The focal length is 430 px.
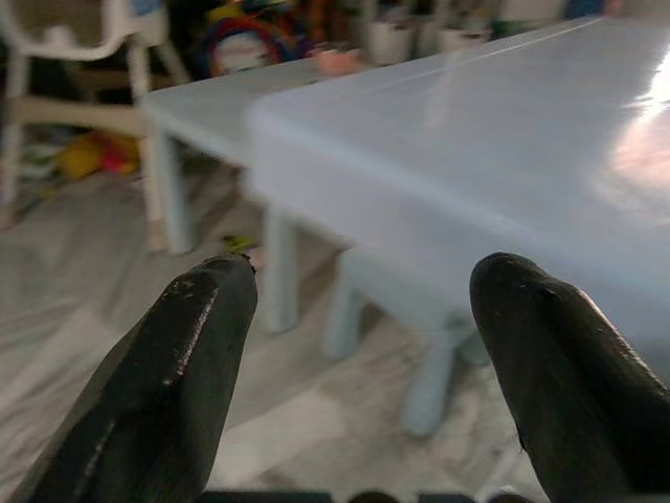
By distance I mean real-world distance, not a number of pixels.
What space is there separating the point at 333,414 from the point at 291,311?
251 millimetres

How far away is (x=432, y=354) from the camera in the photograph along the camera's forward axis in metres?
0.762

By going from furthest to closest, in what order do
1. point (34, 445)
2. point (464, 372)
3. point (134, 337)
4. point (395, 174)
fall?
point (464, 372) > point (34, 445) > point (395, 174) > point (134, 337)

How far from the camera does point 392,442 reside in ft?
2.771

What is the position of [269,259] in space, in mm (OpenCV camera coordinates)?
(-145, 20, 917)

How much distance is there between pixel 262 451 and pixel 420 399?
1.040 feet

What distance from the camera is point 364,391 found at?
36.24 inches

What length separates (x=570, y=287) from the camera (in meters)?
0.077

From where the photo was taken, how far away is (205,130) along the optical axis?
2.841 ft

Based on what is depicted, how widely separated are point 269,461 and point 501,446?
46.1 cm

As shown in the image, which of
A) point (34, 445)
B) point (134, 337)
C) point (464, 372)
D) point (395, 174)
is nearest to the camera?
point (134, 337)

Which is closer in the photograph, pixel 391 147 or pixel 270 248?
pixel 391 147

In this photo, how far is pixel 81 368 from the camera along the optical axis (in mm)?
913

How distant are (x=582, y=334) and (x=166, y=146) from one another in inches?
42.42

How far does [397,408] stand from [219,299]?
895mm

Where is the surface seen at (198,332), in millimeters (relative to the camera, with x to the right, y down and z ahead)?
(-22, 13, 66)

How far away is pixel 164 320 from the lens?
67 mm

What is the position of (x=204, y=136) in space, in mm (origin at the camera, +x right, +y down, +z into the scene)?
(-267, -228, 861)

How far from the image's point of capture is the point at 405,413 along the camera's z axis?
0.864 m

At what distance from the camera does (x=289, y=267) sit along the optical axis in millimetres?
927

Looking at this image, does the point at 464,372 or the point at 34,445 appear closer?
the point at 34,445

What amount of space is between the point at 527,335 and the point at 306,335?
3.183 ft
